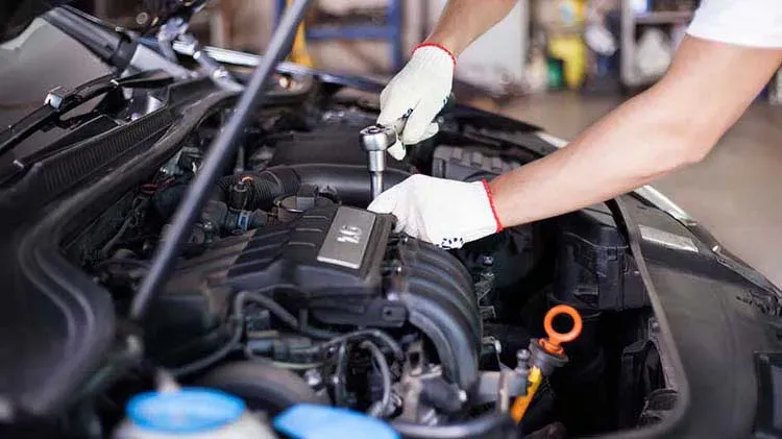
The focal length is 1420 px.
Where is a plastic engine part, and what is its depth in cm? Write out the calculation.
Position in the image: (342, 279)
Edges: (179, 264), (477, 308)
Size in pixels = sqrt((477 - 179)^2 + (308 - 264)^2) = 301 px
Real size ≈ 36.0 cm
Distance from the camera = focal length * real size / size in pixels = 1420 * 36.0 / 301 = 169.8 cm
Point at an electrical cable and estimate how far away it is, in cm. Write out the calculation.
Position in the image: (279, 311)
Edges: (242, 291), (332, 338)
Size in pixels = sqrt((332 - 242)^2 + (338 - 291)^2) = 102 px
Real size ≈ 11.7 cm
Distance from the camera = focal length * real size / size in pixels = 1420 * 11.7 / 102 = 162.9 cm
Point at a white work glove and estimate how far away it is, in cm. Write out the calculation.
Position in the image: (440, 210)
Edges: (372, 201), (498, 218)
Size in pixels = sqrt((498 - 372)^2 + (218 - 201)^2) = 127 px
Real size ≈ 18.0 cm
Distance from the camera = focal length * real size / size in pixels = 1420 * 18.0 / 127 = 201.3 cm
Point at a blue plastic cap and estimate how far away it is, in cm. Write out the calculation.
Position in the image: (185, 410)
Edges: (126, 411), (244, 409)
Size in pixels = sqrt((244 - 126)^2 + (411 - 409)^2) = 118 px
Real size ≈ 11.8 cm
Distance from the camera = focal length * real size / size in pixels = 1420 * 11.8 / 118 = 142.0 cm
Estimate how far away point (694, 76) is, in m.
1.87
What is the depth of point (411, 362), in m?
1.70
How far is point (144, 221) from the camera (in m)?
1.99
